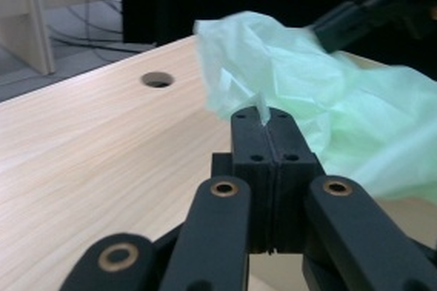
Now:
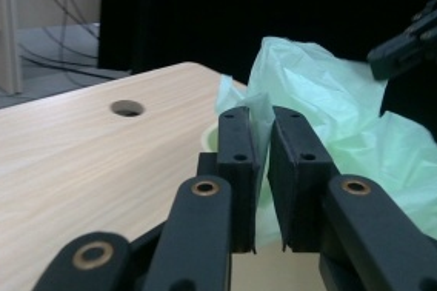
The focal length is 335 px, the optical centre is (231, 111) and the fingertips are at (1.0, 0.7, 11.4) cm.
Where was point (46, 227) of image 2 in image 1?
[94, 194]
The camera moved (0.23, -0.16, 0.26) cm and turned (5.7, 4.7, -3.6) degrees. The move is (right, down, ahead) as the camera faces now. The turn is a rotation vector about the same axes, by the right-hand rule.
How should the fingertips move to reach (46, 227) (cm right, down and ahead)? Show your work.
Match in image 1: (94, 194)
Lens distortion: small
Without the rotation = (94, 194) rotated by (-5.7, -4.7, 3.6) degrees = (50, 224)
Shift in x = 50 − 46 = 4 px, too small to triangulate
Estimated depth ≈ 29.3 cm
Right of the camera = (x − centre x) × depth / focal length = (46 − 231) × 29.3 / 335 = -16.2 cm
Down from the camera = (y − centre y) × depth / focal length = (227 − 111) × 29.3 / 335 = 10.1 cm
Offset = (right, down, depth) − fingertips = (-16.2, 10.1, 29.3) − (1.0, 0.7, 11.4) = (-17.2, 9.4, 17.9) cm
Between the fingers? no
